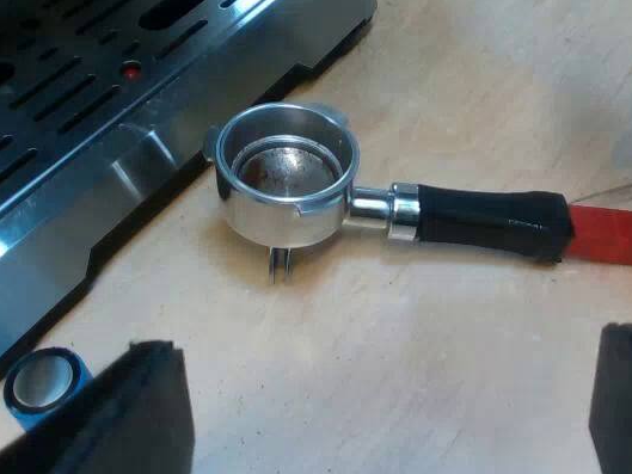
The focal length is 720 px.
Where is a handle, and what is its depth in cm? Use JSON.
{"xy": [529, 225], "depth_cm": 32.1}
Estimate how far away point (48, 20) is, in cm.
36.9
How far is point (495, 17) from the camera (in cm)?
46.8
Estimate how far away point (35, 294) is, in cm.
29.6
